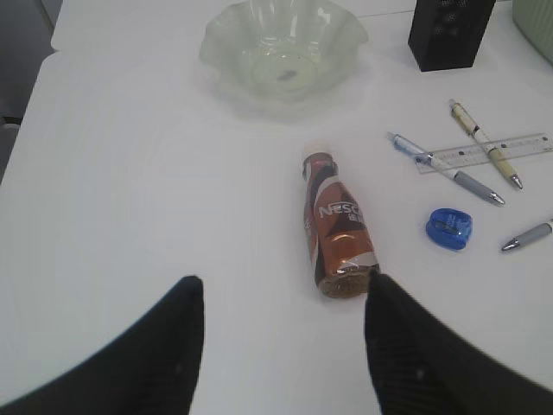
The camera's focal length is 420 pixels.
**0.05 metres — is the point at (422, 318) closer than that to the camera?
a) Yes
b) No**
b

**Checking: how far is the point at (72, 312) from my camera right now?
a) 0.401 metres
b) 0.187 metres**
a

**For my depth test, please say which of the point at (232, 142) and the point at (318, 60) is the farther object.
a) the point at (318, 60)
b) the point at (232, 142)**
a

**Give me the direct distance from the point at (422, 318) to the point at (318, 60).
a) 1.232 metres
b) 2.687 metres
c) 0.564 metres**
c

